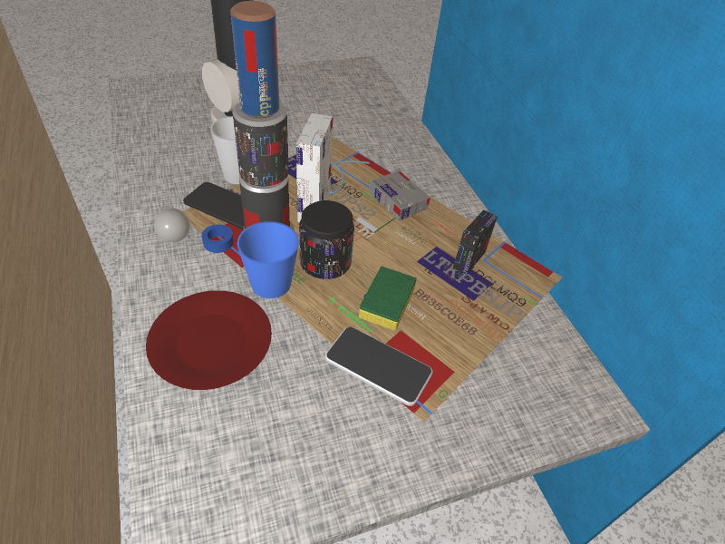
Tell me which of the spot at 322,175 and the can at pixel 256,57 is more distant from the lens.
the spot at 322,175
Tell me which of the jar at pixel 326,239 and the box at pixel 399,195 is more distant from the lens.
the box
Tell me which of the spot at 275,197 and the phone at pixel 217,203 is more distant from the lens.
the phone at pixel 217,203
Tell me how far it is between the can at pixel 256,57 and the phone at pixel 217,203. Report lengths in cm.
36.8 cm
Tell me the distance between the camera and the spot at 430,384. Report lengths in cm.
75.3 cm
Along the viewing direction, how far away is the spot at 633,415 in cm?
74.4 cm
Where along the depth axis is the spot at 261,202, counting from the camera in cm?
80.5 cm
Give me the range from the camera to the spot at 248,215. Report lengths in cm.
83.4 cm
